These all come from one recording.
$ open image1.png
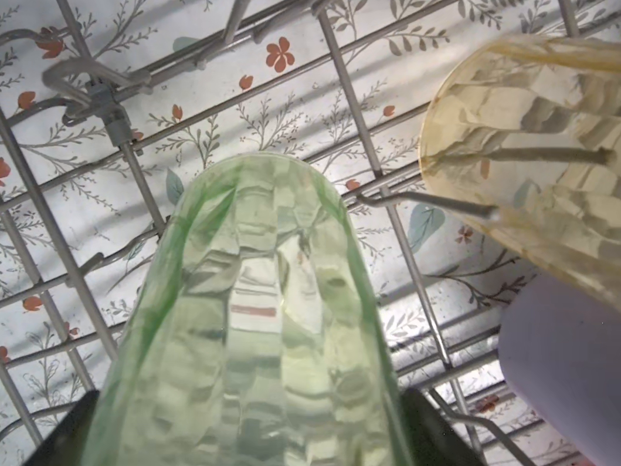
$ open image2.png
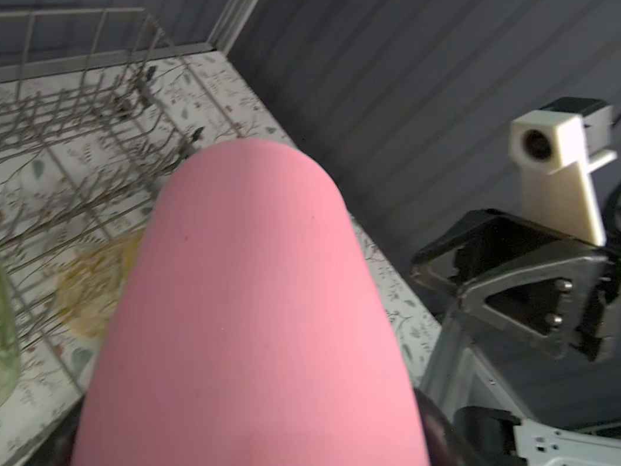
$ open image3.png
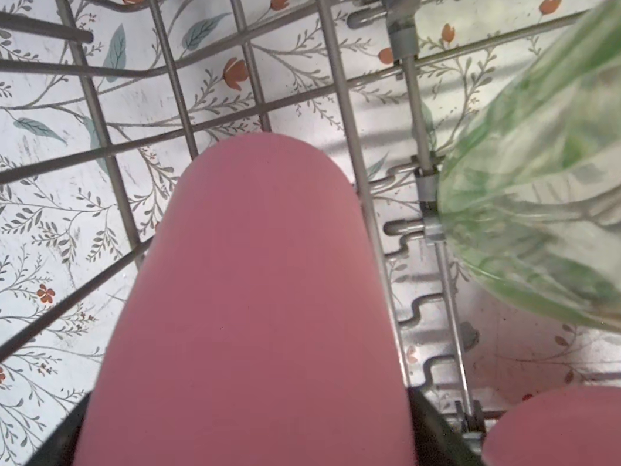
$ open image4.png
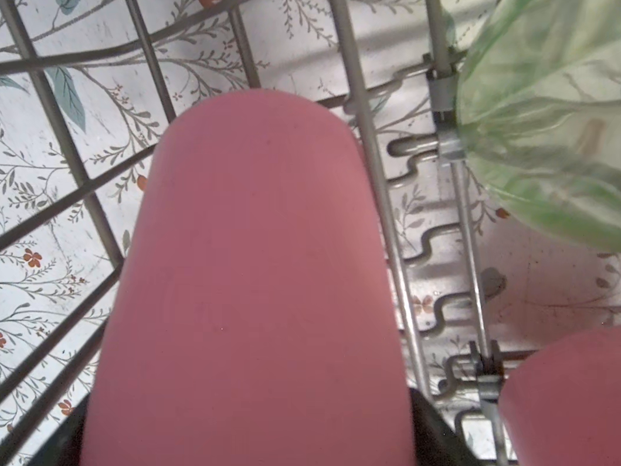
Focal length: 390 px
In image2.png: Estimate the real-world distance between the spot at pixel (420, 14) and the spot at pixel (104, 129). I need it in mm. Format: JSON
{"result_mm": 541}

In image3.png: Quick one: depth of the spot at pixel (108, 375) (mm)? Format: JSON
{"result_mm": 69}

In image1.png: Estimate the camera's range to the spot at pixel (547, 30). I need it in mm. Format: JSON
{"result_mm": 235}

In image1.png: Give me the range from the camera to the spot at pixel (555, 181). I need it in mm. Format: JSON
{"result_mm": 135}

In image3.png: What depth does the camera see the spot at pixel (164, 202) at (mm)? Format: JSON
{"result_mm": 234}

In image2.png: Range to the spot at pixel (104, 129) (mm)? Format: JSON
{"result_mm": 538}

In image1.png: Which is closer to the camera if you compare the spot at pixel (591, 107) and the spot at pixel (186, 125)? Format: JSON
{"result": "spot at pixel (591, 107)"}

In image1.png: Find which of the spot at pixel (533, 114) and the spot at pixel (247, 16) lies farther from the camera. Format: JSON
{"result": "spot at pixel (247, 16)"}

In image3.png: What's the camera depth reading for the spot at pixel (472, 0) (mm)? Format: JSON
{"result_mm": 186}

